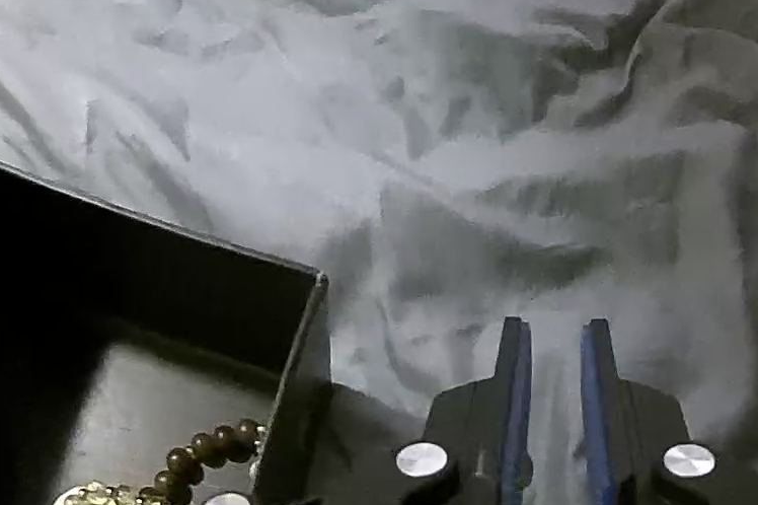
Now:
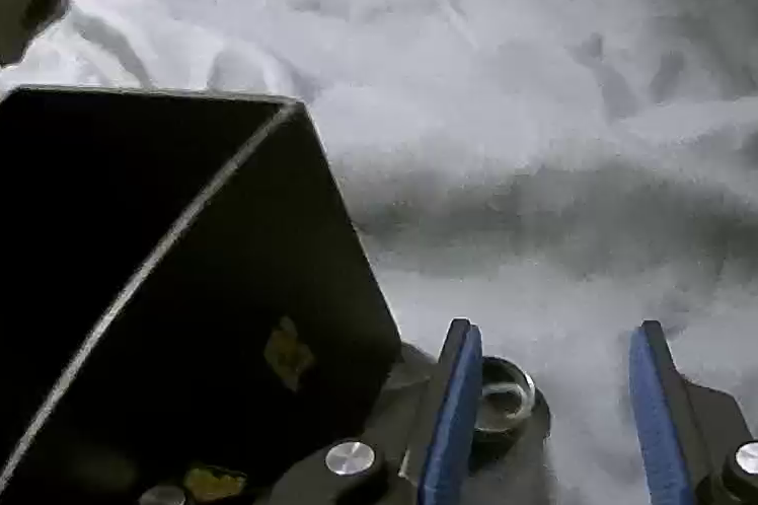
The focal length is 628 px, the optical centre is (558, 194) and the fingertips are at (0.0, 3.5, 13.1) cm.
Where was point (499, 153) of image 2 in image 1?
[339, 200]
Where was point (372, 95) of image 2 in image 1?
[218, 136]
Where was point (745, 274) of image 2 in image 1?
[524, 285]
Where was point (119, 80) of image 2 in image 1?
out of view
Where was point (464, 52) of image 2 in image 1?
[290, 93]
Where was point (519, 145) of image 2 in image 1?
[355, 195]
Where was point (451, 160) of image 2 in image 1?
[305, 206]
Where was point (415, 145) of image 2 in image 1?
[270, 189]
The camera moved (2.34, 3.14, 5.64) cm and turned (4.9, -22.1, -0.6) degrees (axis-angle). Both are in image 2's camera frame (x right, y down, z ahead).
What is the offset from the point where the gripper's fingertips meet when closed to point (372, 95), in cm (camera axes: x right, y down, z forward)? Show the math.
Match in image 1: (218, 136)
Lens distortion: too large to triangulate
Depth by eye ~ 17.8 cm
Right of the camera ~ -5.5 cm
Down from the camera ~ -2.9 cm
From the fingertips = (right, down, depth) - fingertips = (-5.5, -2.9, 17.8) - (0.0, 3.5, 13.1) = (-5.5, -6.4, 4.7) cm
Between the fingers? no
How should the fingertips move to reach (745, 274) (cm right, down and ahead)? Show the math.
Match in image 1: (524, 285)
Lens distortion: small
With the camera's turn undone = (524, 285) rotated by (-4.9, 22.1, 0.6) degrees = (775, 349)
Shift in y = 349 - 274 = 75 px
Pixels from centre = 349 - 194 = 155 px
Depth = (focal length * move down - pixels from centre * move ahead) / shift = (628 * 3.14 - 155 * 5.64) / 75 = (1971.92 - 874.2) / 75 = 1097.72 / 75 = 14.6 cm
Right of the camera ~ 4.6 cm
Down from the camera ~ 1.9 cm
From the fingertips = (right, down, depth) - fingertips = (4.6, 1.9, 14.6) - (0.0, 3.5, 13.1) = (4.6, -1.6, 1.5) cm
Between the fingers? no
